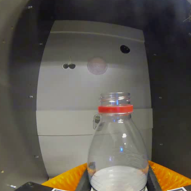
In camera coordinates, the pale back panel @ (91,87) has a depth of 13.8 inches.
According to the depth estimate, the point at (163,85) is 12.3 inches from the camera.
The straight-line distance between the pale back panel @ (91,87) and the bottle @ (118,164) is 11.1 inches.
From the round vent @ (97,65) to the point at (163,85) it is 8.2 inches.
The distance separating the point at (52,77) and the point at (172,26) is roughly 15.2 inches.
